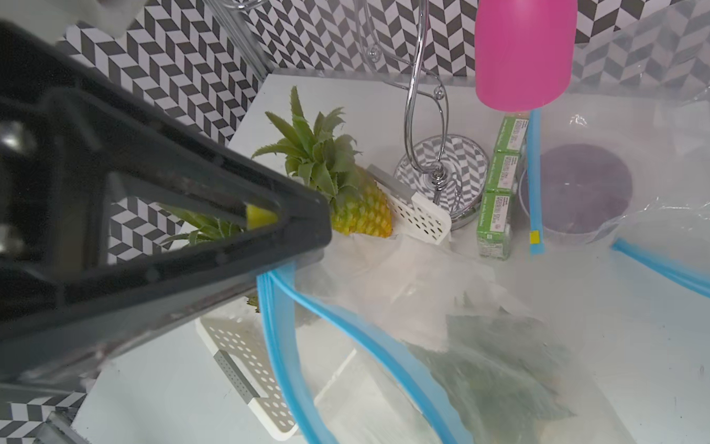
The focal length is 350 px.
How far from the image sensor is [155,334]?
3.62 inches

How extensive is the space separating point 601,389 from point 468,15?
1.574 ft

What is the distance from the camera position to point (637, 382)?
12.25 inches

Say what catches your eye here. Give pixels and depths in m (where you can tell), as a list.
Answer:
- chrome rack [439, 172]: 0.490 m
- pineapple [499, 380]
- green box [499, 189]: 0.413 m
- purple bowl [575, 189]: 0.386 m

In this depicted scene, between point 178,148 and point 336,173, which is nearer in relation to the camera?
point 178,148

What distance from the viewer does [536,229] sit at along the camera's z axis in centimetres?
39.6

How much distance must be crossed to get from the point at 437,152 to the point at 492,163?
0.334 ft

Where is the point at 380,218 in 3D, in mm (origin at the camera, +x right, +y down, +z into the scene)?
(33, -2, 434)

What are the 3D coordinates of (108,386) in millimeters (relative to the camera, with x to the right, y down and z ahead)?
(-401, 251, 556)

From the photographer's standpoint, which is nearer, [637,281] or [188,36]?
[637,281]

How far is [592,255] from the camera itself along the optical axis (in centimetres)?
37.6

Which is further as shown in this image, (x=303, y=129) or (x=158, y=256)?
(x=303, y=129)

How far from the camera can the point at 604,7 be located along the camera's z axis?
44.3 cm

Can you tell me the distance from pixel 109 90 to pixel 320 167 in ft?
0.929

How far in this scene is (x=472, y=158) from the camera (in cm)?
49.4

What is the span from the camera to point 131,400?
52.8 centimetres

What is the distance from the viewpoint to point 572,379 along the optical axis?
327 mm

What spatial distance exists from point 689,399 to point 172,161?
43.2 cm
